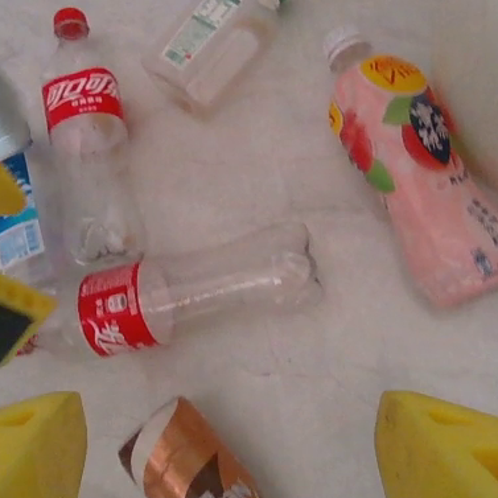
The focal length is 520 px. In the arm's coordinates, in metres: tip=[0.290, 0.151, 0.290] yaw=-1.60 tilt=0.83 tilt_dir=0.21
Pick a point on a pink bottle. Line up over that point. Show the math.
Pink bottle: at (419, 181)
Where the gripper would land: (336, 411)
Offset right in the image ≈ 0.064 m
Offset up in the image ≈ 0.132 m
Image right, in the arm's axes = (cos(yaw), sin(yaw)) = (cos(-1.60), sin(-1.60)) = (-0.029, -1.000)
Image up, in the arm's axes = (-sin(yaw), cos(yaw)) = (1.000, -0.029)
Move = offset right · image right + offset up · image up = 0.064 · (-0.029, -1.000) + 0.132 · (1.000, -0.029) = (0.130, -0.068) m
Goal = tip + move = (0.290, 0.151) + (0.130, -0.068) = (0.420, 0.083) m
Distance to move = √(0.130² + (-0.068)²) = 0.147 m
Lined up before the move (within 0.02 m)? 0.147 ≥ 0.02, so no
